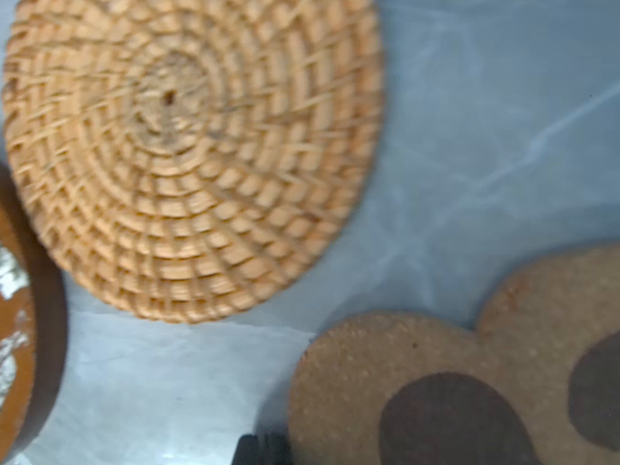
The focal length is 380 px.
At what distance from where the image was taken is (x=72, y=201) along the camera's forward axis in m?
0.10

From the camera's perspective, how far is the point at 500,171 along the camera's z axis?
84mm

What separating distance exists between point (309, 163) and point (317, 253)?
1.9 cm

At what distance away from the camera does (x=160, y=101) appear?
0.09 metres

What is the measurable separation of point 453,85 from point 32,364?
0.13 metres

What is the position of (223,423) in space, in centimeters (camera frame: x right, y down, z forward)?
(-2.4, 4.8, 9.8)

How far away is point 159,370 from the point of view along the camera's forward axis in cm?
10.1

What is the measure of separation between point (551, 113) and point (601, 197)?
0.060 feet

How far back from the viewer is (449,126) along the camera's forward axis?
86mm

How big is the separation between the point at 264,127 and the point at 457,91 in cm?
4.2

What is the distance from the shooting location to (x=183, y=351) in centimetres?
10.0

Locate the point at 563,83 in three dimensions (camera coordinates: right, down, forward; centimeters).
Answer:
(5.0, -2.8, 8.2)

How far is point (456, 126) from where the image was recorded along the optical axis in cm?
8.5

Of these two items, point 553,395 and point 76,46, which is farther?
point 76,46

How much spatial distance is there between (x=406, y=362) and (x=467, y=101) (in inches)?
2.11

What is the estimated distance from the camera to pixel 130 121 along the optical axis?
94 mm

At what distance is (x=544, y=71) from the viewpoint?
82 mm

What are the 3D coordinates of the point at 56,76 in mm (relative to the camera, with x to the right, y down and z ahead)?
(-71, -40, 98)

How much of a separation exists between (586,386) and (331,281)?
2.01 inches
